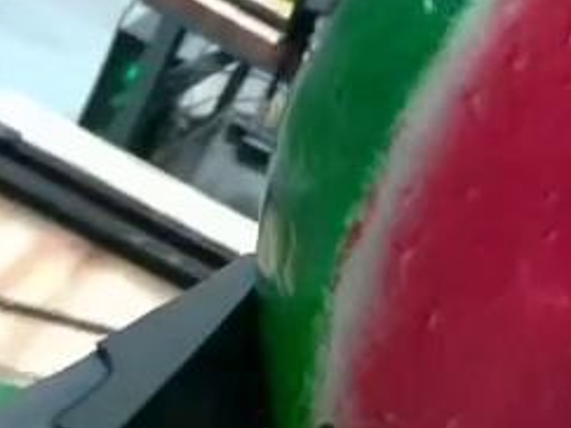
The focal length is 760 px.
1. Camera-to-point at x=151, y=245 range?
71.2 centimetres.
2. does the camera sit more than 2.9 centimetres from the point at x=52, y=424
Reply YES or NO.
YES.
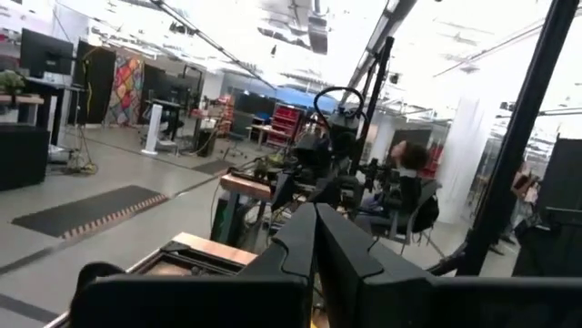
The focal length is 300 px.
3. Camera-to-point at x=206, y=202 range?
358.9 centimetres.
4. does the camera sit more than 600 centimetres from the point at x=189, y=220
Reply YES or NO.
NO.
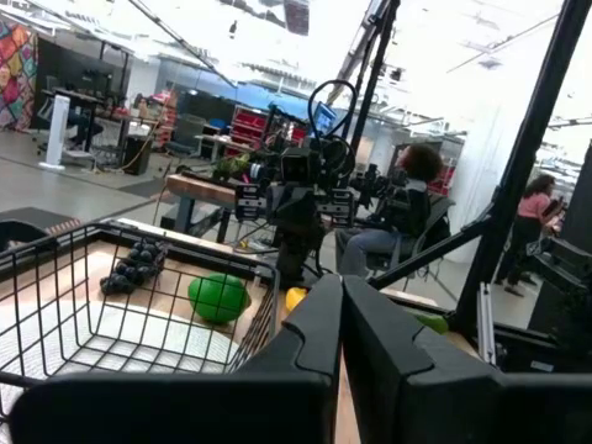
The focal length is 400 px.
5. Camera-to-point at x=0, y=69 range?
523.0 centimetres.
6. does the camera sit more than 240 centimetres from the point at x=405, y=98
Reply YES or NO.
YES.
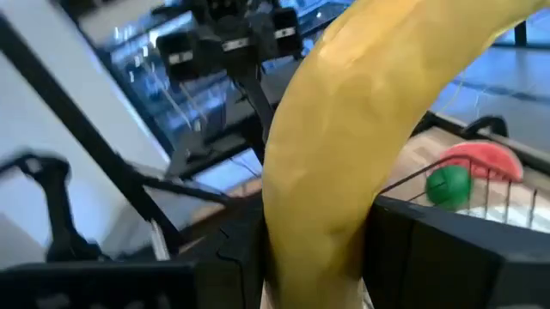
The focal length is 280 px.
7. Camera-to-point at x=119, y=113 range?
347.9 centimetres.
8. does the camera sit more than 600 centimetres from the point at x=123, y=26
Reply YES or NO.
NO.
